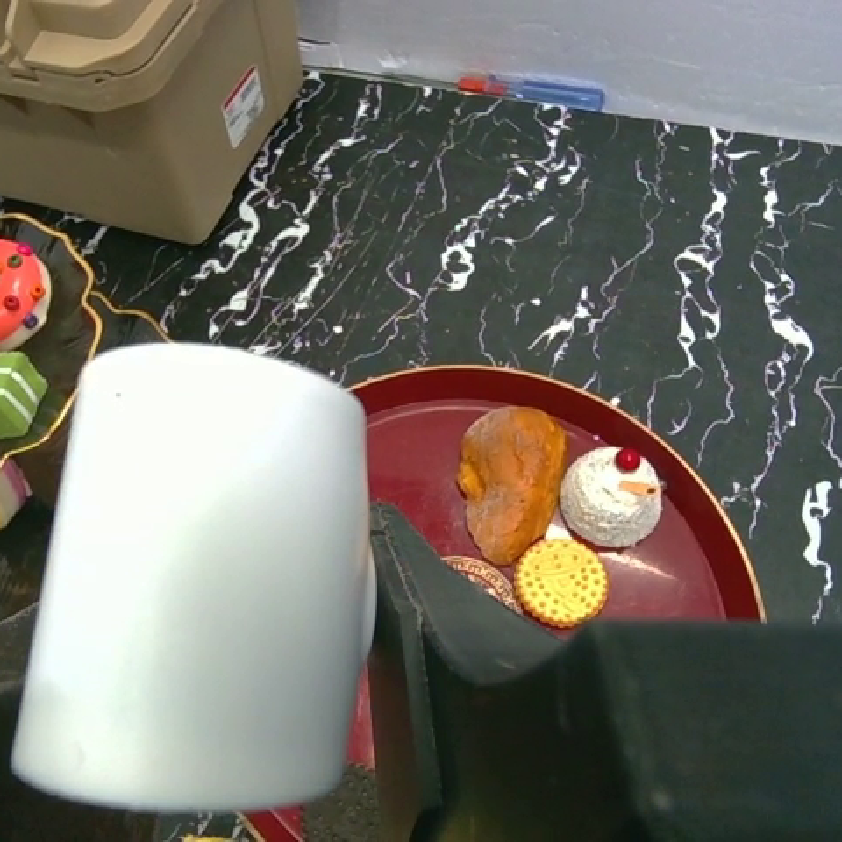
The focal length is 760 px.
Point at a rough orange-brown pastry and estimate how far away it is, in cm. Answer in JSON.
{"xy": [514, 446], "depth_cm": 44.2}
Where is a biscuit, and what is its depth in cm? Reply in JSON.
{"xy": [560, 570], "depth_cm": 41.2}
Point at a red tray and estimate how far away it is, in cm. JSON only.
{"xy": [685, 574], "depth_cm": 41.3}
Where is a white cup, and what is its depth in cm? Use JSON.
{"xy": [209, 586], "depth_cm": 7.8}
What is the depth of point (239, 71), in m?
0.548
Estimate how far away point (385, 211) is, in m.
0.580
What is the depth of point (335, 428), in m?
0.093
